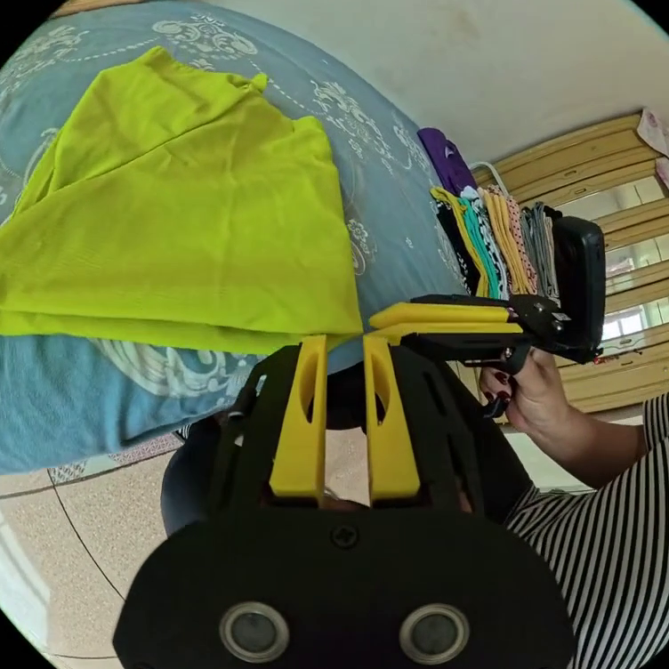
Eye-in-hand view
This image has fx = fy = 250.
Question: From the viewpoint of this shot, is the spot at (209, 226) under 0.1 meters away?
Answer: No.

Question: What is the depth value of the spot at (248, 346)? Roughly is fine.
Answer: 0.19 meters.

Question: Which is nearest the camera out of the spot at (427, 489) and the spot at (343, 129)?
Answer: The spot at (427, 489).

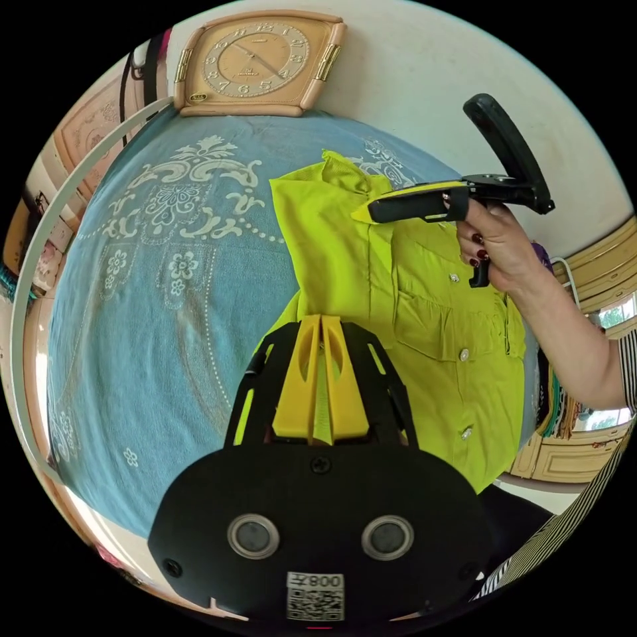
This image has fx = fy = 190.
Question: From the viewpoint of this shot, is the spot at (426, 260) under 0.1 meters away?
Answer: No.

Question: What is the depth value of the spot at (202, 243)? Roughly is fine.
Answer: 0.19 meters.

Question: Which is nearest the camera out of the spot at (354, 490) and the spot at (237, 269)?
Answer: The spot at (354, 490).

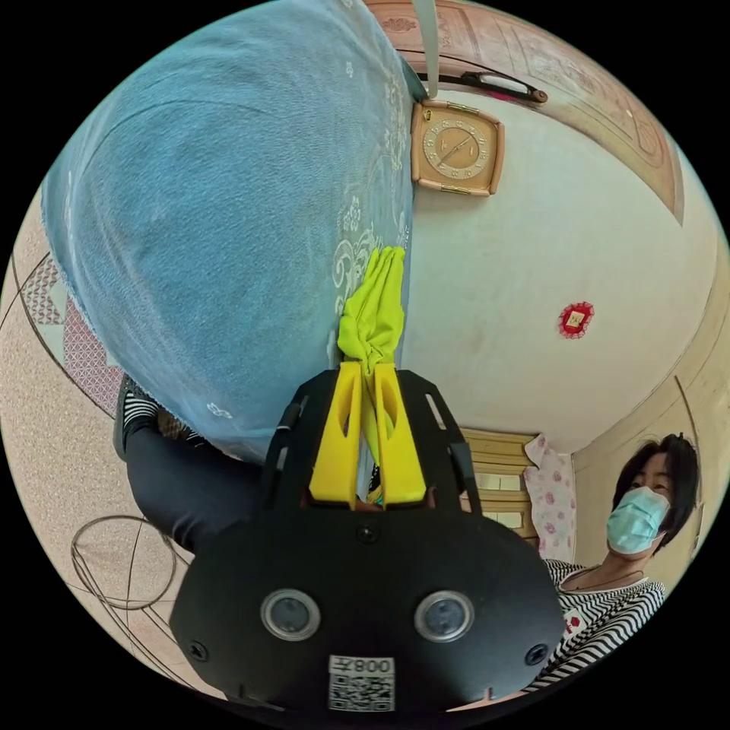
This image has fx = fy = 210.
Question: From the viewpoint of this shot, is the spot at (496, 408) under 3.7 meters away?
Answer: Yes.

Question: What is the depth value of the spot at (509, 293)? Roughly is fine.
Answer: 0.97 meters.

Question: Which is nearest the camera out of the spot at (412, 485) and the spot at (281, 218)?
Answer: The spot at (412, 485).

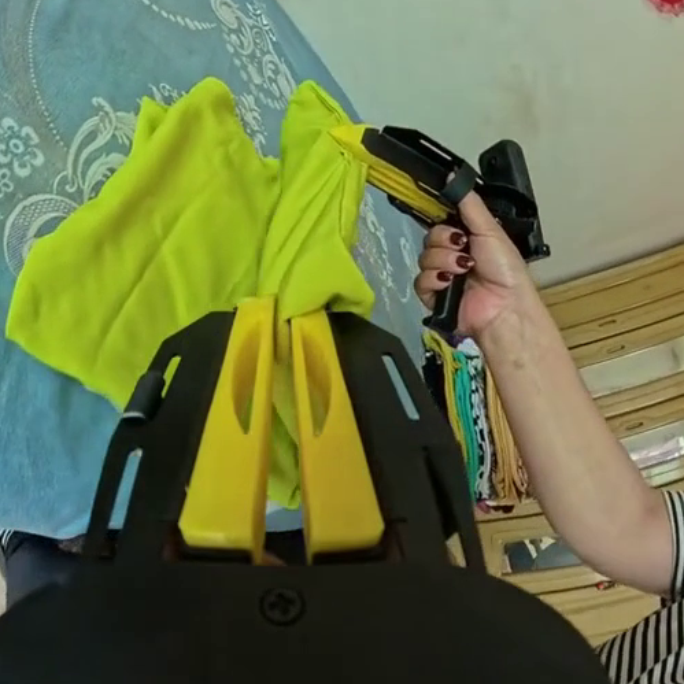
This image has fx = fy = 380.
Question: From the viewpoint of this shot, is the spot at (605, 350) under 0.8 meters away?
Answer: No.

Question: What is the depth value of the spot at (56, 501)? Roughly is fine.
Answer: 0.16 meters.

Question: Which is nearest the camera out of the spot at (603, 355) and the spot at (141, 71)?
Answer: The spot at (141, 71).

